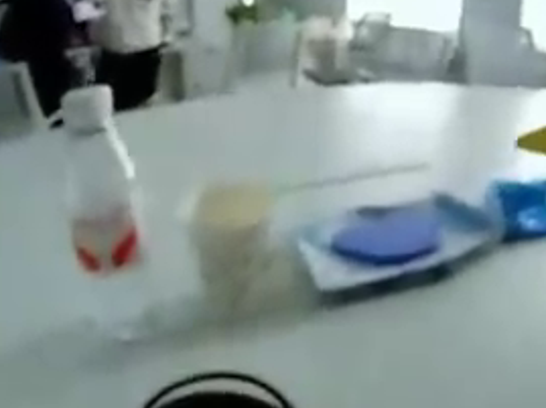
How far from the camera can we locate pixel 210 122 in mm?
834

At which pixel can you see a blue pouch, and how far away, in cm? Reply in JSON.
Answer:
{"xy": [534, 208], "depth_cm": 40.6}

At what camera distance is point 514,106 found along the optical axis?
1049 mm

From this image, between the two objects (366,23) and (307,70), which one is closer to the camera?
(366,23)

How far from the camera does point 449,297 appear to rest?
1.046 ft

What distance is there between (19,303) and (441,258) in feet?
1.261

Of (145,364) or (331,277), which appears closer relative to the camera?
(145,364)

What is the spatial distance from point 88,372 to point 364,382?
191 millimetres

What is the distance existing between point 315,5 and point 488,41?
3846mm

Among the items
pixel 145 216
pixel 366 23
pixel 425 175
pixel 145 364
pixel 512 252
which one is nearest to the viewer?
pixel 145 364

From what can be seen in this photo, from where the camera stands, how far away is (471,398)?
0.225 metres

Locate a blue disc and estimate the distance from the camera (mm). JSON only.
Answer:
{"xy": [384, 236], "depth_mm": 389}

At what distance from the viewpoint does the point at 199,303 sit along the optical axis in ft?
1.083

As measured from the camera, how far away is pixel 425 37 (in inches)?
98.12

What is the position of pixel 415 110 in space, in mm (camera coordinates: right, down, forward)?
(308, -216, 910)

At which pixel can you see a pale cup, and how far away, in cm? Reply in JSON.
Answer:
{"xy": [230, 240], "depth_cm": 28.0}

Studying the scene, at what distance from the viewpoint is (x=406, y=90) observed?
113.9 centimetres

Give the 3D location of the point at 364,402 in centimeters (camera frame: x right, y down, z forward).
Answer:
(5.3, 11.8, 23.3)

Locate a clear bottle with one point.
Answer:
(98, 216)

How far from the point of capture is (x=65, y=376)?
0.262 metres

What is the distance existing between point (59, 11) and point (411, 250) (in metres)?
2.682
